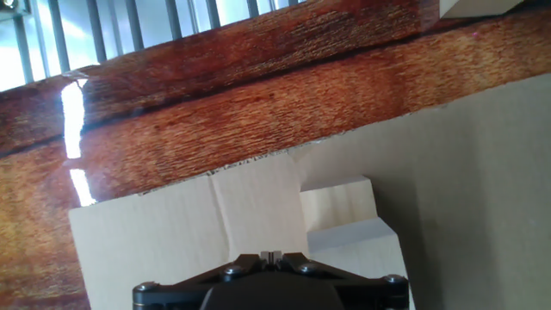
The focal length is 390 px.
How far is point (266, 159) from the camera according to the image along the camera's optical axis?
380 mm

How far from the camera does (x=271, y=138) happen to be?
38.3 cm

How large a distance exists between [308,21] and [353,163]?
0.14 m

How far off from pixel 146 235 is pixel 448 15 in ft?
1.17

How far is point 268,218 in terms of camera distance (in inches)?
14.87

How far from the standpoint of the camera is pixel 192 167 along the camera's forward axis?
0.39m

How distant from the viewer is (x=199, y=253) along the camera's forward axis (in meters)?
0.38

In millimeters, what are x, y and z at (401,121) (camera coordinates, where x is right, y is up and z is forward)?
(118, 28, 371)

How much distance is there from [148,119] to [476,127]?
317mm

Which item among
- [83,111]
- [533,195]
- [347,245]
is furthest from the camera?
[83,111]

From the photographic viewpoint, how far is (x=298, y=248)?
37.5 centimetres

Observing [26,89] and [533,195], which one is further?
[26,89]

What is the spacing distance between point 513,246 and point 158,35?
396 millimetres

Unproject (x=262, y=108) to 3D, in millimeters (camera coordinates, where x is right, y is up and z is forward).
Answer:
(-16, 43, 384)

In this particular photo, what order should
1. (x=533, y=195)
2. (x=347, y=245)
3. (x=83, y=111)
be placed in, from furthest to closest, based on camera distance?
(x=83, y=111), (x=533, y=195), (x=347, y=245)

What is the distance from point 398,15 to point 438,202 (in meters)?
0.18

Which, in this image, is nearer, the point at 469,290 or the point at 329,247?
the point at 329,247

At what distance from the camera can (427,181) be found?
1.207 feet

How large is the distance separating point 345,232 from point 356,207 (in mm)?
31

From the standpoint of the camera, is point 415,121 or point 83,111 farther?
point 83,111

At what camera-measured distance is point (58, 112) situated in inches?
15.61

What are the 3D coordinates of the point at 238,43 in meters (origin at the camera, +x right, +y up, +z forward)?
(-0.040, 0.107, 0.385)

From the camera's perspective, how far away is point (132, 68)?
0.39 m
